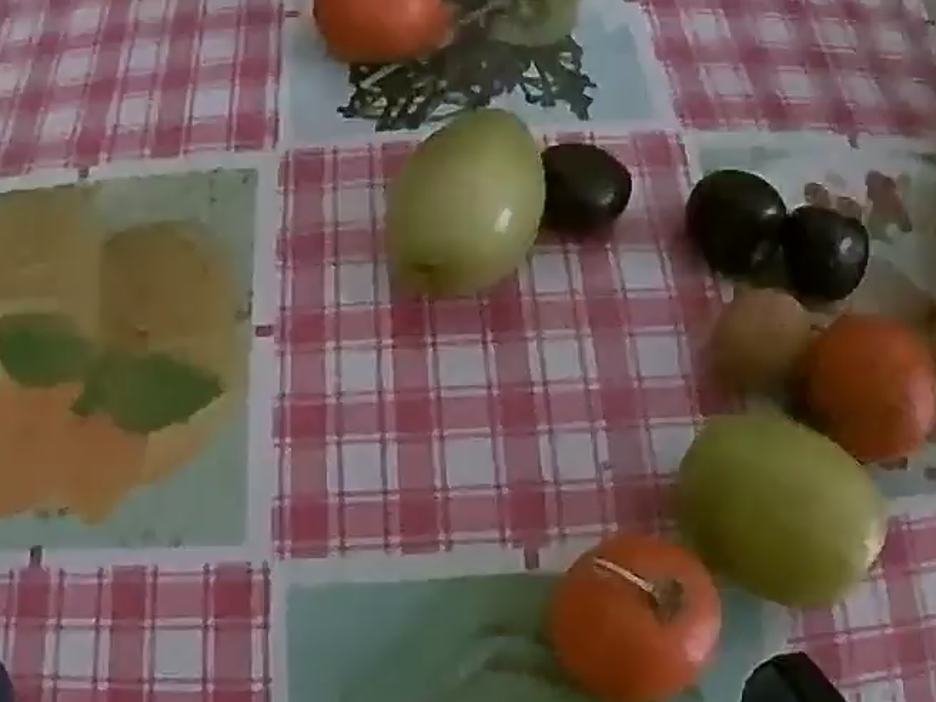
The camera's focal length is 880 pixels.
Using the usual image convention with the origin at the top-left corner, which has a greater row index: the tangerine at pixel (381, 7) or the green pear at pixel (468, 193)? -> the green pear
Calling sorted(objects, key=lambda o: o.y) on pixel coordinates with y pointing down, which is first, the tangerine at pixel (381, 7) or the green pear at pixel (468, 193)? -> the tangerine
